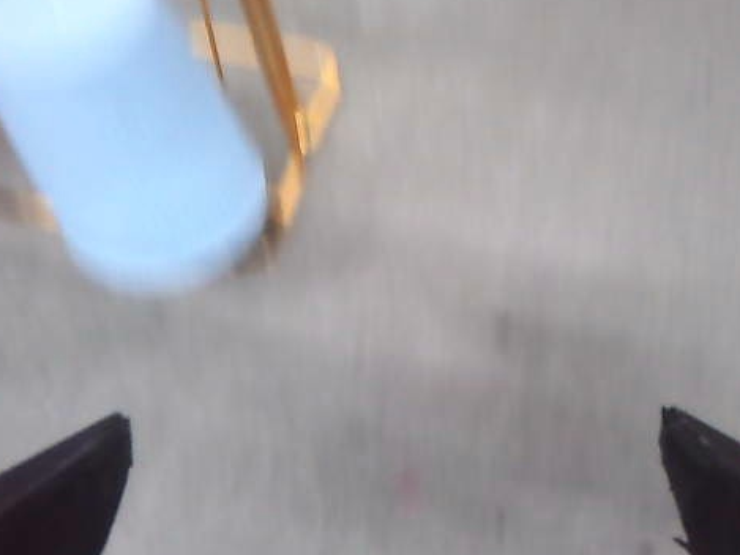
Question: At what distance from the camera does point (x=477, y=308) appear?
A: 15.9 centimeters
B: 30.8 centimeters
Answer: B

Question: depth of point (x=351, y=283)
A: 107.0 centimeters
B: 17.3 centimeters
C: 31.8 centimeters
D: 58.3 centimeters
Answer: C

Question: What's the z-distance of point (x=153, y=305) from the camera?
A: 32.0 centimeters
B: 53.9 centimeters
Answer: A

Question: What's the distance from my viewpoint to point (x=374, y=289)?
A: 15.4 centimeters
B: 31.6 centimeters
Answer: B

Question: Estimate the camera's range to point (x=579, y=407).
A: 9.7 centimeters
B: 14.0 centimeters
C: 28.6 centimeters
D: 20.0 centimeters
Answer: C

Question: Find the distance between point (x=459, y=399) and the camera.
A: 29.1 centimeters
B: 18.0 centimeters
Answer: A

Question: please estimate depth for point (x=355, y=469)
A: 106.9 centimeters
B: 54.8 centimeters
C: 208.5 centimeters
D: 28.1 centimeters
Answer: D

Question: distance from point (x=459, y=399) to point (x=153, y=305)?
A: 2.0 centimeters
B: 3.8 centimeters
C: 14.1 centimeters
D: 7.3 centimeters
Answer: C

